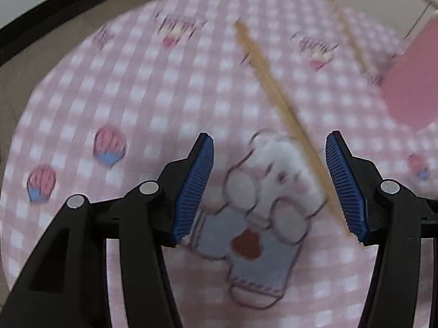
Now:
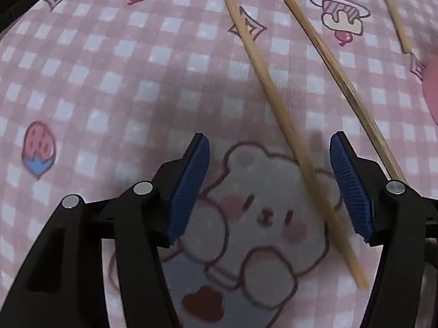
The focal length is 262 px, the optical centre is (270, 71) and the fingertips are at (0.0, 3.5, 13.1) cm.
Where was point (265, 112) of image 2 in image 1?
[272, 112]
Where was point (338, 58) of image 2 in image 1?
[314, 78]
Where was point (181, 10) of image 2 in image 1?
[206, 50]
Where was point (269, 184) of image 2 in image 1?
[281, 155]
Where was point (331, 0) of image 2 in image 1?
[307, 39]
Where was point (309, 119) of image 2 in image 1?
[301, 117]
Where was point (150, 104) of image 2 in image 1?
[195, 111]
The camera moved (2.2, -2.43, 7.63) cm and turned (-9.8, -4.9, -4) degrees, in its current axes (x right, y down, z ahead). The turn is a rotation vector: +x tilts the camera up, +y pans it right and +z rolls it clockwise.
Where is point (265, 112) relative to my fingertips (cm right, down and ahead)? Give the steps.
Match in image 1: (272, 112)
Lens distortion: small
Without the rotation = (272, 112) rotated by (9.8, 4.9, 4) degrees = (293, 68)
Shift in y = 68 - 112 = -44 px
Pixels from centre = 68 - 71 = -3 px
Depth = (focal length * move down - pixels from centre * move ahead) / shift = (262 * (-2.43) - (-3) * 7.63) / (-44) = (-636.66 - (-22.89)) / (-44) = -613.77 / (-44) = 13.9 cm
Right of the camera = (x - centre x) * depth / focal length = (265 - 270) * 13.9 / 262 = -0.3 cm
Down from the camera = (y - centre y) * depth / focal length = (112 - 71) * 13.9 / 262 = 2.2 cm
Offset = (right, down, depth) - fingertips = (-0.3, 2.2, 13.9) - (0.0, 3.5, 13.1) = (-0.3, -1.3, 0.8) cm
If I closed now, would that point be between the fingertips? maybe
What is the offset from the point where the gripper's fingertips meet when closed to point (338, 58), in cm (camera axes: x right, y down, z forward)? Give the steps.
Match in image 1: (314, 78)
Lens distortion: small
Without the rotation = (314, 78) rotated by (9.8, 4.9, 4) degrees = (339, 37)
Shift in y = 37 - 58 = -21 px
Pixels from centre = 37 - 71 = -34 px
Depth = (focal length * move down - pixels from centre * move ahead) / shift = (262 * (-2.43) - (-34) * 7.63) / (-21) = (-636.66 - (-259.42)) / (-21) = -377.24 / (-21) = 18.0 cm
Right of the camera ~ 4.8 cm
Down from the camera ~ -1.0 cm
Offset = (right, down, depth) - fingertips = (4.8, -1.0, 18.0) - (0.0, 3.5, 13.1) = (4.8, -4.5, 4.9) cm
If I closed now, would that point be between the fingertips? no
